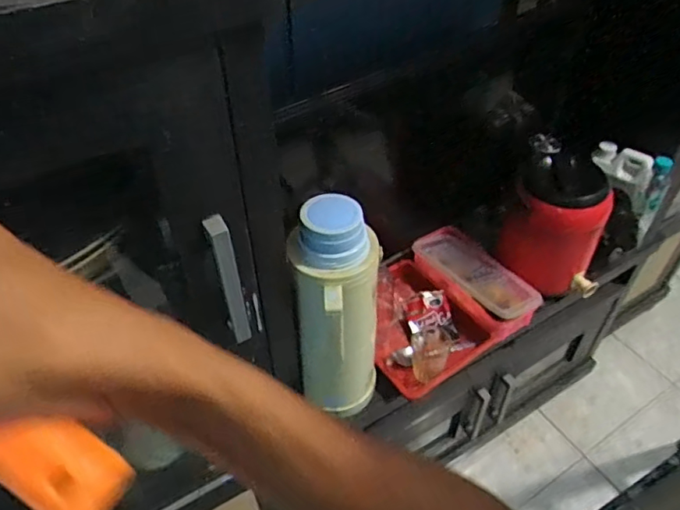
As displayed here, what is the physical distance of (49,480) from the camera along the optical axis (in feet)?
0.581

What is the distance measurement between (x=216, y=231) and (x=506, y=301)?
0.610 metres

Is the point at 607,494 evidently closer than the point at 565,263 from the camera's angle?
No

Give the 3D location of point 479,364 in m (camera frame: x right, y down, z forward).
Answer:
(0.314, 0.248, 1.220)

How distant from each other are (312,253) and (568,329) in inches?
35.05

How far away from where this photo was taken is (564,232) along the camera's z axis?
3.320 feet

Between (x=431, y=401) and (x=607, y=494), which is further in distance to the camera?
(x=607, y=494)

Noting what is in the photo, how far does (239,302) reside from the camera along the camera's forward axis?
62.8 cm

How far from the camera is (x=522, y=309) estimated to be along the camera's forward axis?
98.4cm

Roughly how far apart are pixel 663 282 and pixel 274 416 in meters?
1.978

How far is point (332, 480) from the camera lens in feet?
0.715

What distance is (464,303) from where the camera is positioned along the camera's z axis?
101.5 centimetres

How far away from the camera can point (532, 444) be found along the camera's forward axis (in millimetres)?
1497

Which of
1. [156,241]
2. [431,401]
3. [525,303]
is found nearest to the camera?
[156,241]

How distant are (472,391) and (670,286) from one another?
1094 millimetres

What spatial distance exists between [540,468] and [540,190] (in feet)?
2.774

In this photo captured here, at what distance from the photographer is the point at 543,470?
1450 mm

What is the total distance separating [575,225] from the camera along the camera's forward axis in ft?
3.217

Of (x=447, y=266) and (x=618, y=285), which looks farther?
(x=618, y=285)

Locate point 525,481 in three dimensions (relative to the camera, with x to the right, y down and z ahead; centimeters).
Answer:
(50.0, 60.9, 145.1)

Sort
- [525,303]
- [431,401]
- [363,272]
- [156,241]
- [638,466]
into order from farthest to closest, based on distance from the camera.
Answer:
[638,466], [431,401], [525,303], [363,272], [156,241]

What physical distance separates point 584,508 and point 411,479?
142.6cm

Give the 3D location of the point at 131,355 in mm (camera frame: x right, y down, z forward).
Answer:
(-71, 34, 184)
